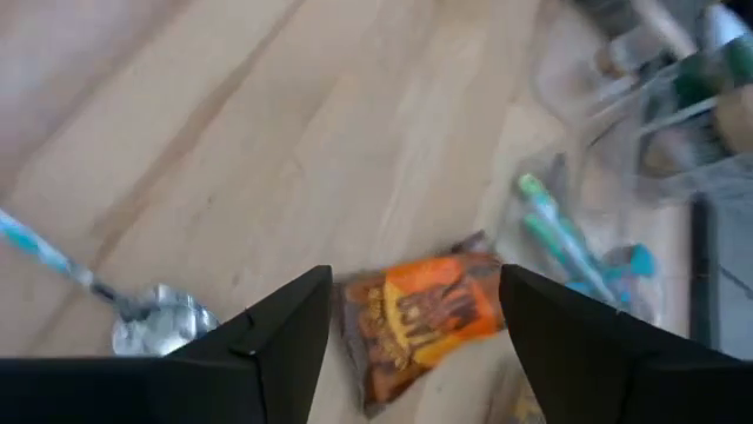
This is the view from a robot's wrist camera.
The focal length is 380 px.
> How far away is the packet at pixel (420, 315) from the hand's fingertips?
Approximately 121 mm.
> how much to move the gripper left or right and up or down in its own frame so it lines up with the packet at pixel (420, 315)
Right by 14 mm and down by 77 mm.
